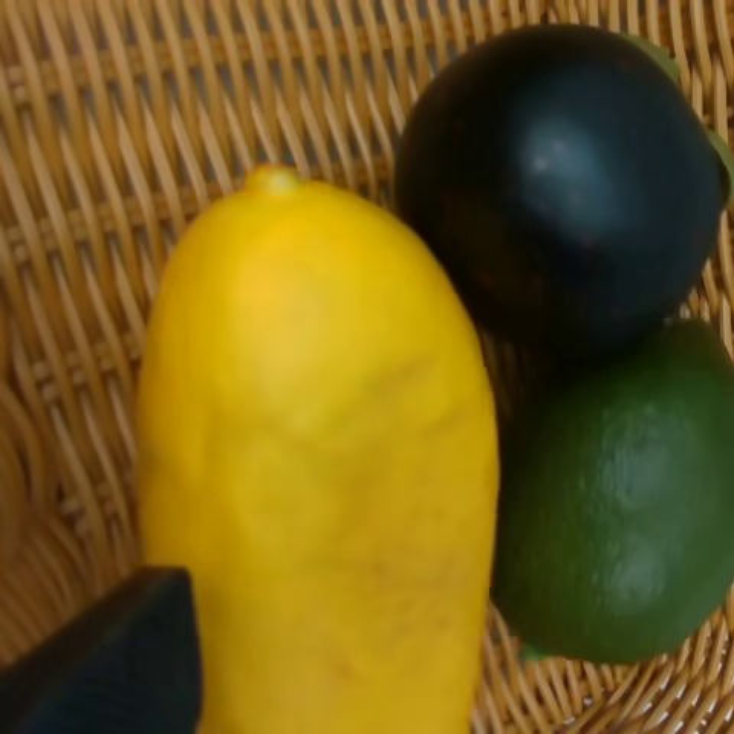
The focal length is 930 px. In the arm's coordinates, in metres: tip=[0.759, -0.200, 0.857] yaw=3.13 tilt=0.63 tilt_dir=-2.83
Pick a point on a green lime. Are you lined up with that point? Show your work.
Green lime: at (630, 490)
Spot straight below the gripper: (401, 535)
Gap right in the picture ≈ 0.053 m
Gap up in the picture ≈ -0.004 m
Picture right, in the arm's axes = (cos(yaw), sin(yaw)) = (cos(3.13), sin(3.13)) = (-1.000, 0.012)
Picture up, in the arm's axes = (-sin(yaw), cos(yaw)) = (-0.012, -1.000)
Move = gap right · picture right + gap up · picture up = 0.053 · (-1.000, 0.012) + (-0.004) · (-0.012, -1.000) = (-0.053, 0.005) m
Goal = tip + move = (0.759, -0.200) + (-0.053, 0.005) = (0.706, -0.195) m
Distance to move = √((-0.053)² + 0.005²) = 0.053 m
Lined up (within 0.02 m)? 0.053 ≥ 0.02, so no
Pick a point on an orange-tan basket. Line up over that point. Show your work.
Orange-tan basket: at (123, 123)
Spot straight below the gripper: (401, 535)
Gap right in the picture ≈ -0.020 m
Gap up in the picture ≈ 0.062 m
Picture right, in the arm's axes = (cos(yaw), sin(yaw)) = (cos(3.13), sin(3.13)) = (-1.000, 0.012)
Picture up, in the arm's axes = (-sin(yaw), cos(yaw)) = (-0.012, -1.000)
Move = gap right · picture right + gap up · picture up = -0.020 · (-1.000, 0.012) + 0.062 · (-0.012, -1.000) = (0.019, -0.062) m
Goal = tip + move = (0.759, -0.200) + (0.019, -0.062) = (0.778, -0.262) m
Distance to move = √(0.019² + (-0.062)²) = 0.065 m
Lined up already (within 0.02 m)? 0.065 ≥ 0.02, so no
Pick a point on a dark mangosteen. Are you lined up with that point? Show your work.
Dark mangosteen: at (558, 168)
Spot straight below the gripper: (401, 535)
Gap right in the picture ≈ 0.028 m
Gap up in the picture ≈ 0.055 m
Picture right, in the arm's axes = (cos(yaw), sin(yaw)) = (cos(3.13), sin(3.13)) = (-1.000, 0.012)
Picture up, in the arm's axes = (-sin(yaw), cos(yaw)) = (-0.012, -1.000)
Move = gap right · picture right + gap up · picture up = 0.028 · (-1.000, 0.012) + 0.055 · (-0.012, -1.000) = (-0.029, -0.055) m
Goal = tip + move = (0.759, -0.200) + (-0.029, -0.055) = (0.730, -0.255) m
Distance to move = √((-0.029)² + (-0.055)²) = 0.062 m
Lined up (within 0.02 m)? 0.062 ≥ 0.02, so no
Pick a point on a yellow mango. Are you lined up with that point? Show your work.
Yellow mango: at (314, 459)
Spot straight below the gripper: (401, 535)
Gap right in the picture ≈ -0.014 m
Gap up in the picture ≈ 0.015 m
Picture right, in the arm's axes = (cos(yaw), sin(yaw)) = (cos(3.13), sin(3.13)) = (-1.000, 0.012)
Picture up, in the arm's axes = (-sin(yaw), cos(yaw)) = (-0.012, -1.000)
Move = gap right · picture right + gap up · picture up = -0.014 · (-1.000, 0.012) + 0.015 · (-0.012, -1.000) = (0.014, -0.015) m
Goal = tip + move = (0.759, -0.200) + (0.014, -0.015) = (0.773, -0.215) m
Distance to move = √(0.014² + (-0.015)²) = 0.021 m
Lined up (within 0.02 m)? 0.021 ≥ 0.02, so no
